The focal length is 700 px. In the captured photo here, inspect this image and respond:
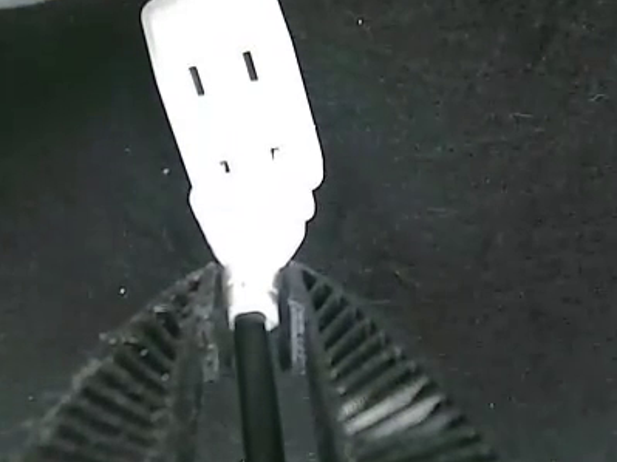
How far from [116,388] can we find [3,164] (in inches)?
3.85

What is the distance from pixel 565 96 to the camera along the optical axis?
0.587 feet

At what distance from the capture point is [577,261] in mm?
202

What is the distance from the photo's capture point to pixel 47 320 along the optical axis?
7.67 inches

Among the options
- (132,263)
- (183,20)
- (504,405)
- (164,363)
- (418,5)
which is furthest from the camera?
(504,405)

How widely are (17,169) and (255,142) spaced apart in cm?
6.9

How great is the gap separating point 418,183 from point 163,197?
6.7 centimetres

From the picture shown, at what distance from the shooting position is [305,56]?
0.552 feet

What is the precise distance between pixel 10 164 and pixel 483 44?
0.396ft

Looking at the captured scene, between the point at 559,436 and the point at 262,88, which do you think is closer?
the point at 262,88

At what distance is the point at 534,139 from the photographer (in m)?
0.18

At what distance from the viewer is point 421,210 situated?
0.19 m

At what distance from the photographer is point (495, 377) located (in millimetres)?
218

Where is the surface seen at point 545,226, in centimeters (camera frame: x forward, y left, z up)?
(19.6, -6.5, 0.1)

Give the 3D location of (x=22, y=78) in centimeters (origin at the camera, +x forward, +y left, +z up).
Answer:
(16.5, 6.8, 3.6)

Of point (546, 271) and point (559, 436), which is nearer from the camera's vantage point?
point (546, 271)

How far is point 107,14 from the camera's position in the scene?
0.16 metres

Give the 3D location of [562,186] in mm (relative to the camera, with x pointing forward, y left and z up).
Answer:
(190, -68, 12)

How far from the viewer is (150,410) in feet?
0.32

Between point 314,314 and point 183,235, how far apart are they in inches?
3.07

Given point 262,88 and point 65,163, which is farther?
point 65,163

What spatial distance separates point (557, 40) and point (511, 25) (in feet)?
0.04

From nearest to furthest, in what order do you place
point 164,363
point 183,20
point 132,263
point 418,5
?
point 164,363 < point 183,20 < point 418,5 < point 132,263
